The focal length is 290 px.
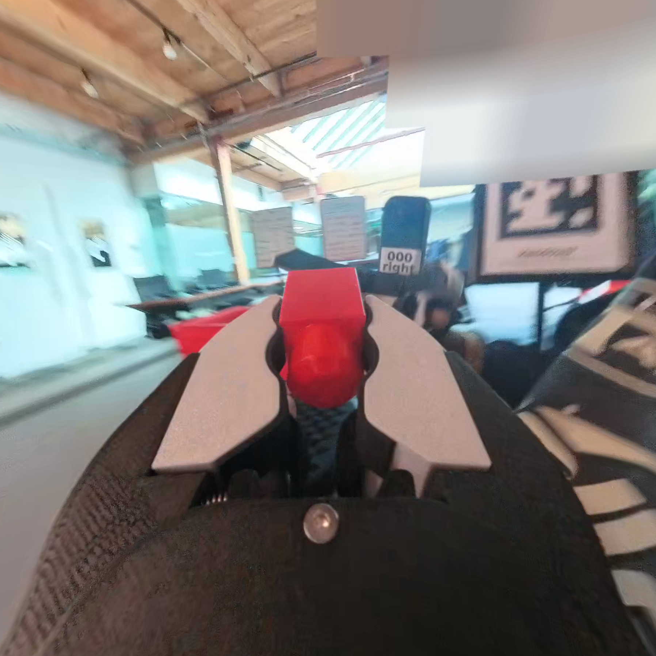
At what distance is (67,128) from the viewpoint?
4.21m

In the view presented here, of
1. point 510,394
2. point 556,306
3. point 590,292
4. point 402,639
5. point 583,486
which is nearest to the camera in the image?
point 402,639

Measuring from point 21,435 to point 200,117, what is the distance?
5266 millimetres

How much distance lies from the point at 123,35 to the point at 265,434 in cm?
477.8

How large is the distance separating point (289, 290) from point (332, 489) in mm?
190

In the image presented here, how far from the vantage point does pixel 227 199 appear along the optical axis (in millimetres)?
4766

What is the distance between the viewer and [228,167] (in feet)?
15.51

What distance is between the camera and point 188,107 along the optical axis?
4.02 m

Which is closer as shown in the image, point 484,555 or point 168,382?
point 484,555

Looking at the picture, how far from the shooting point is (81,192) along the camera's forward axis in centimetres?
444.0

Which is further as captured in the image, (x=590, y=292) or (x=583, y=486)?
(x=590, y=292)

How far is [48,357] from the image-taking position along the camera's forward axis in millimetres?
3989

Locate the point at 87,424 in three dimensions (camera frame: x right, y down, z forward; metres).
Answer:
(-0.337, 0.134, 0.412)

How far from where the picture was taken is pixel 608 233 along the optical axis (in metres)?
0.49

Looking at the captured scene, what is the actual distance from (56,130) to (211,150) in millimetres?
2098

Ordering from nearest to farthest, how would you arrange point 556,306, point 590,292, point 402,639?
point 402,639, point 590,292, point 556,306

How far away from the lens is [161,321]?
256.0 cm

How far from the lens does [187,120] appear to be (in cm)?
457.3

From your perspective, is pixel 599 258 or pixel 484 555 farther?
pixel 599 258

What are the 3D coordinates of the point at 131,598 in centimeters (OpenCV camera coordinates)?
(-2.8, 3.8, 4.2)

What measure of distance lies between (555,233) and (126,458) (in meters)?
0.67

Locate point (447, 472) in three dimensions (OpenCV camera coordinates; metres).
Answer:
(0.025, 0.030, 0.062)

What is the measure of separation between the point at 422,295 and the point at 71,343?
556.5 cm
